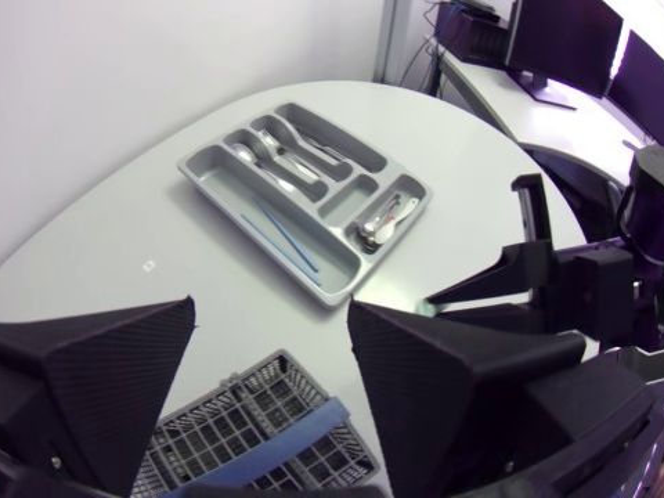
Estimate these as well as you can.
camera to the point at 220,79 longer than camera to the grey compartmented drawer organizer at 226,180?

yes

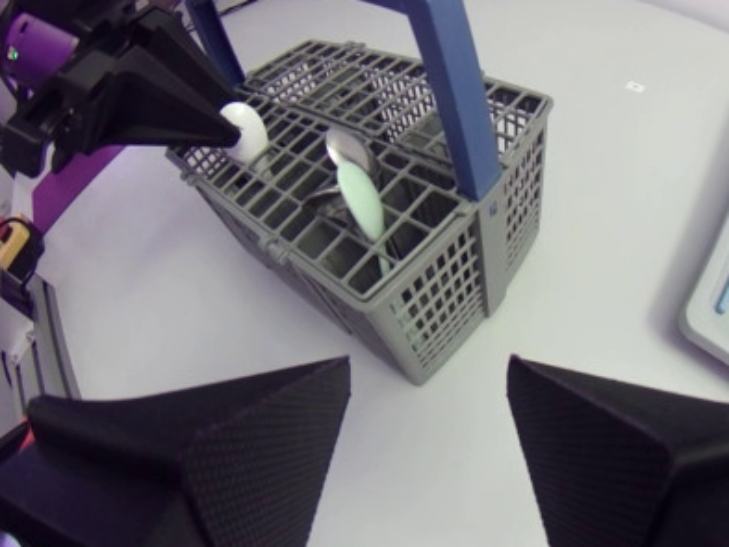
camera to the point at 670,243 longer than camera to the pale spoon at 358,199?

yes

